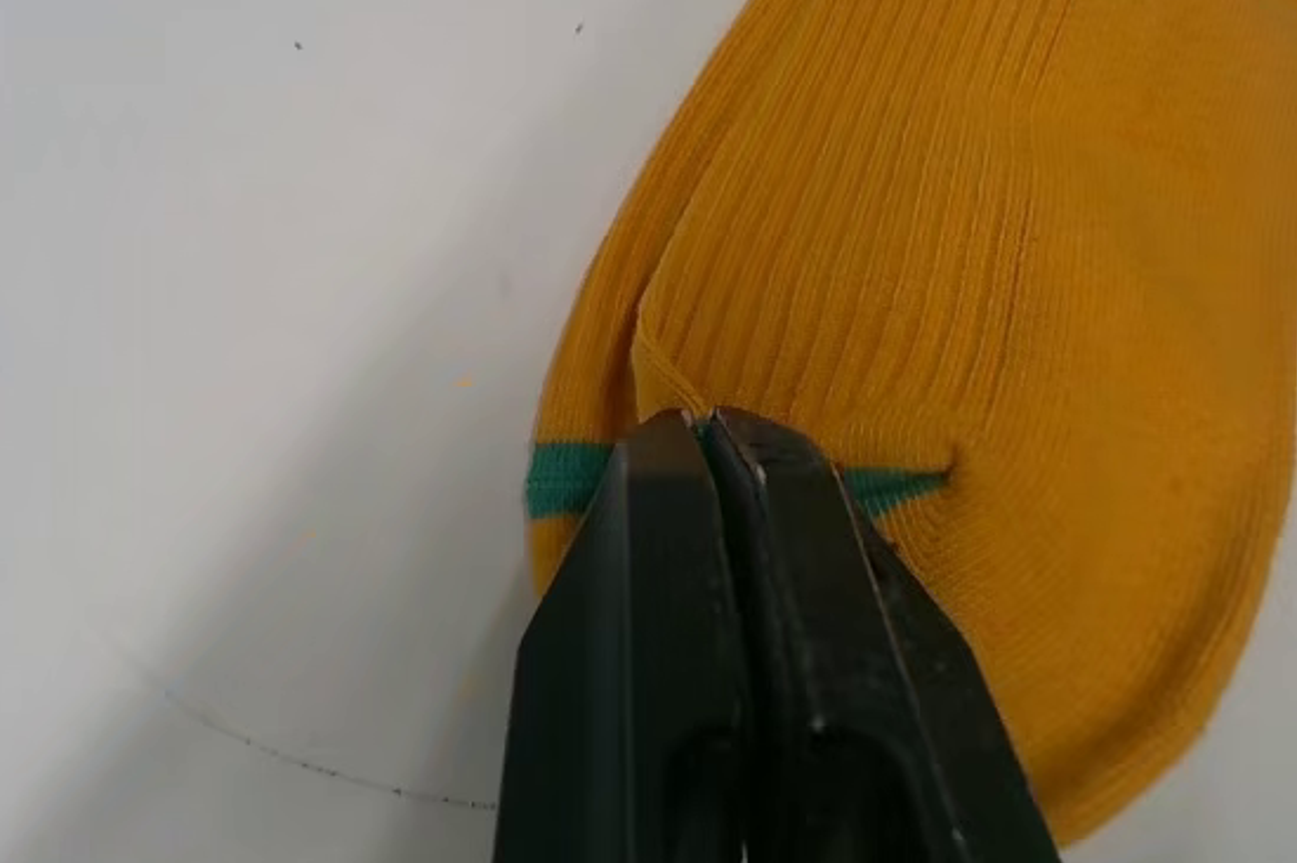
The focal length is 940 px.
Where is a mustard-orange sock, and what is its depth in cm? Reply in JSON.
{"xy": [986, 244], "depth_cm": 11.2}
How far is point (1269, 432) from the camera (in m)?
0.112
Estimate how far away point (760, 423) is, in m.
0.085
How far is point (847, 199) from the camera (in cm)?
11.5
